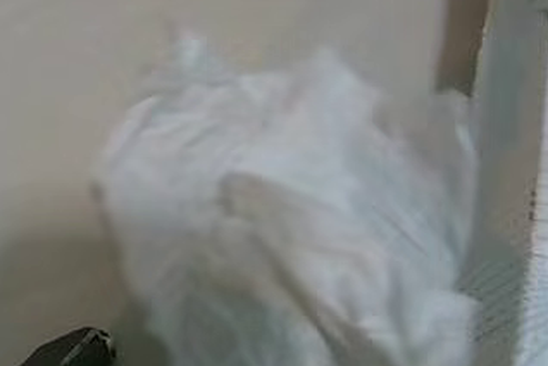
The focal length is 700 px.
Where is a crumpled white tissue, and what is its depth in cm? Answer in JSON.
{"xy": [280, 320], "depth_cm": 8.9}
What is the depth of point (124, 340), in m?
0.105
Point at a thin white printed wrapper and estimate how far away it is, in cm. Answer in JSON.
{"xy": [538, 268], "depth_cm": 8.7}
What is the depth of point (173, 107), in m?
0.112
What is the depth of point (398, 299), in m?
0.087
